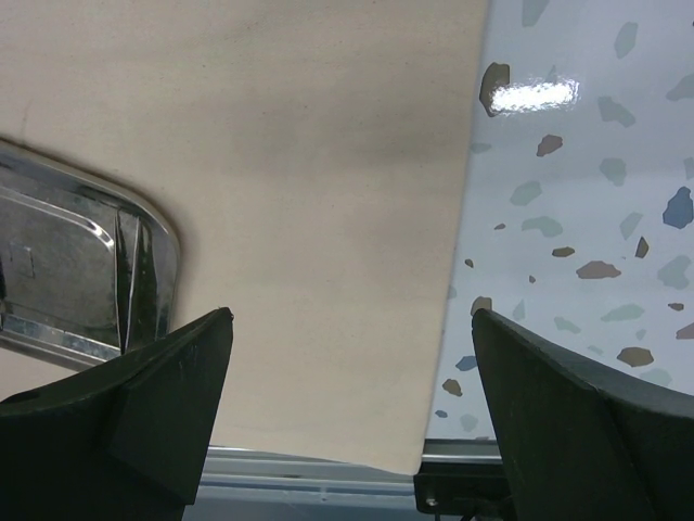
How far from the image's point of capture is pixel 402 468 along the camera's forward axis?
34.9 cm

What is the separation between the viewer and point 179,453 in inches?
4.14

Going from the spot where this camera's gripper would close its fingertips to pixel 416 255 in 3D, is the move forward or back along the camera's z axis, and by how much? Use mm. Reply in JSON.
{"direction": "forward", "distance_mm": 71}

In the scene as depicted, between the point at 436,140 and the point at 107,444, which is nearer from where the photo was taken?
the point at 107,444

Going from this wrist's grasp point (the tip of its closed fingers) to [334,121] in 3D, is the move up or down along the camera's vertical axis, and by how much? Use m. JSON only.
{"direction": "up", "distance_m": 0.081}

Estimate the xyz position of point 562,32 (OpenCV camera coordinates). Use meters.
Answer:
(0.076, -0.087, 0.156)

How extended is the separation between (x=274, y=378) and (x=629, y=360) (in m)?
0.22

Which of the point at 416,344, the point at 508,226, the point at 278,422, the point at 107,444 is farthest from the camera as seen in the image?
the point at 278,422

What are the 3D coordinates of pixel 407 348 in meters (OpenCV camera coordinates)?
(0.032, 0.050, 0.264)

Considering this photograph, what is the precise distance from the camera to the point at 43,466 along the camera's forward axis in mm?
60

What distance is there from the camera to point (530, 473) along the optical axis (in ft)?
0.33

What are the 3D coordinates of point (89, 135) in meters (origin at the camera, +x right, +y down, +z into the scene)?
(-0.124, -0.062, 0.197)

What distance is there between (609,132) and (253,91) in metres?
0.15

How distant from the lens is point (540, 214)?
0.663ft

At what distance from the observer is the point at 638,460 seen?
0.06 metres

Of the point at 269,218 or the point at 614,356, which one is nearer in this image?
the point at 269,218

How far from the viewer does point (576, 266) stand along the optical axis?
8.57 inches

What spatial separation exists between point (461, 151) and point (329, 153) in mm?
58

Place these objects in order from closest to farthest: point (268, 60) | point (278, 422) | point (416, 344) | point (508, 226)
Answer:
point (268, 60) < point (508, 226) < point (416, 344) < point (278, 422)

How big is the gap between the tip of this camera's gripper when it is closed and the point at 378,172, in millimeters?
77

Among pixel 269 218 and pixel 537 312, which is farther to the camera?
pixel 537 312

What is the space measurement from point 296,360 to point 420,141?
16.4 centimetres

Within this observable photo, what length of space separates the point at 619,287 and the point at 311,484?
306 millimetres

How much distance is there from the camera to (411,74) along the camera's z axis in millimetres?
169

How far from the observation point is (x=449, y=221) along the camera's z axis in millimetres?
207

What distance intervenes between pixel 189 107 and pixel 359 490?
343 mm

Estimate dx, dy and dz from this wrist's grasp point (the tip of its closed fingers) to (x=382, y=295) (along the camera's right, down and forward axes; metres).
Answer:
(0.016, -0.002, 0.090)
